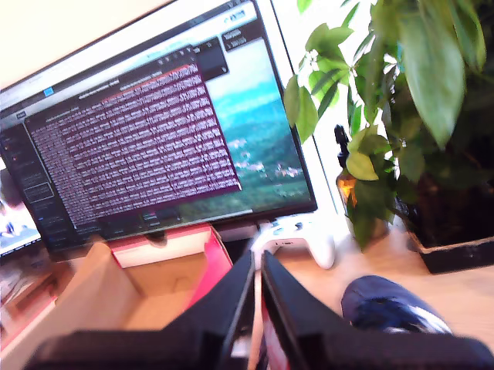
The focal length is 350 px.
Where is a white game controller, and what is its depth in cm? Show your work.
Position in the image: (297, 231)
Edges: (254, 241), (333, 241)
Size in pixels = 333 - 254 = 79 px
True size ≈ 14.1 cm
Depth = focal length * true size / size in pixels = 350 * 14.1 / 79 = 62.5 cm
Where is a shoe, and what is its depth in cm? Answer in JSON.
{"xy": [376, 304], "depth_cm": 35.4}
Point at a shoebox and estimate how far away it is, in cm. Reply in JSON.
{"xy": [162, 280], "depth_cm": 61.0}
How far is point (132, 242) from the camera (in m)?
0.61
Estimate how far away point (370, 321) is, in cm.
32.6
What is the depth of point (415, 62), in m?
0.30
